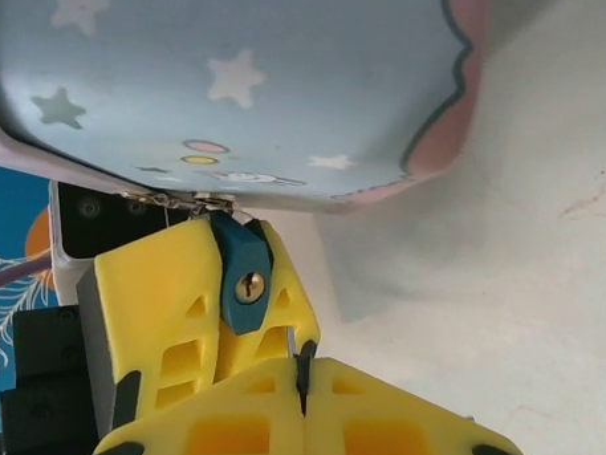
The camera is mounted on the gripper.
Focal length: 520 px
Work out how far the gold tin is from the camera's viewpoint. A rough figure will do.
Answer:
I don't see any gold tin in this image.
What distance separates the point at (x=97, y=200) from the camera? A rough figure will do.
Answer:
0.20 metres
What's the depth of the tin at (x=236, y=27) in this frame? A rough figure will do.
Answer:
0.06 metres
